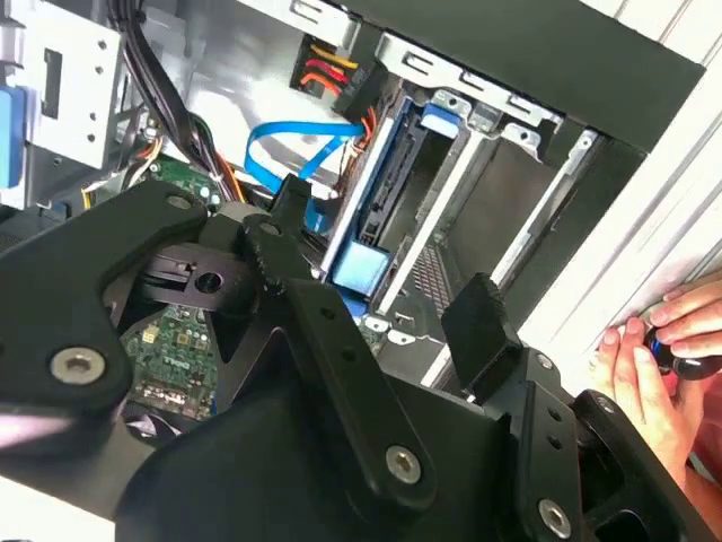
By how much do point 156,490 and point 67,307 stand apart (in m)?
0.03

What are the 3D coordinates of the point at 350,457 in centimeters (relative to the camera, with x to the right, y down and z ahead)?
(-0.1, 2.7, 6.4)

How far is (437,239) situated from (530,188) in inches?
5.73

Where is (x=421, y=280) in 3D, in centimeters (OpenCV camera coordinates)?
(4.3, 0.9, 31.4)

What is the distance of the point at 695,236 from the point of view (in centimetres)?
39.1

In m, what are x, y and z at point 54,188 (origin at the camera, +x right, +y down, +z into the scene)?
(-0.162, -0.042, 0.235)

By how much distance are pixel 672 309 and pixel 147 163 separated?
46.2 centimetres

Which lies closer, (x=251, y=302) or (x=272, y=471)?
(x=272, y=471)

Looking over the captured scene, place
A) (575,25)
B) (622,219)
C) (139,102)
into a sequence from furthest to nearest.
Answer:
(622,219) > (139,102) > (575,25)

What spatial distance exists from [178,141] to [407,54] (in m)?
0.15

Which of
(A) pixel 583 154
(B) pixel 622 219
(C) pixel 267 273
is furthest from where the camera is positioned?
(B) pixel 622 219

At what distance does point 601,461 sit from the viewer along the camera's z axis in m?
0.11

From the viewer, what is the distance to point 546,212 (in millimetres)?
205

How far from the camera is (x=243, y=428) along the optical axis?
0.220ft

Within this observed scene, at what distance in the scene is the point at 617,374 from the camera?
0.42 m

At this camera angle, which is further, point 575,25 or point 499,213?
point 499,213

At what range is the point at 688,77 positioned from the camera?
0.17 m

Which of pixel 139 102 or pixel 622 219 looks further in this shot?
pixel 622 219

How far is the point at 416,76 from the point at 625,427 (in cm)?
14.2

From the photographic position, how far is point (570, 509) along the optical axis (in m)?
0.07

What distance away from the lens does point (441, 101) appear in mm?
192

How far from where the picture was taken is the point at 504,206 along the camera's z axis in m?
0.28

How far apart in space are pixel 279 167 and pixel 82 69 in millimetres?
190
